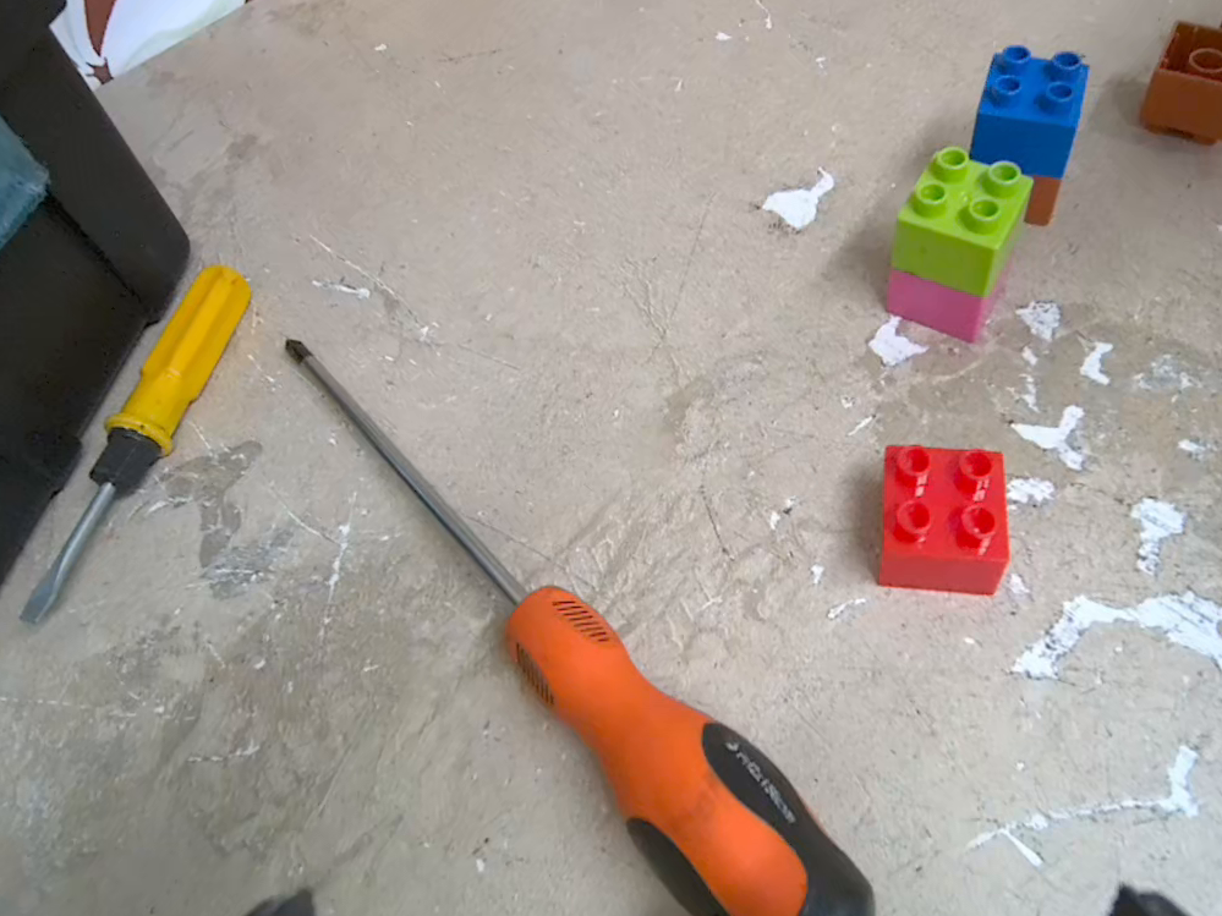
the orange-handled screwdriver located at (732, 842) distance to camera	16.5 centimetres
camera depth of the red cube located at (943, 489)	22.0 centimetres
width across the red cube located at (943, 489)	3.1 centimetres
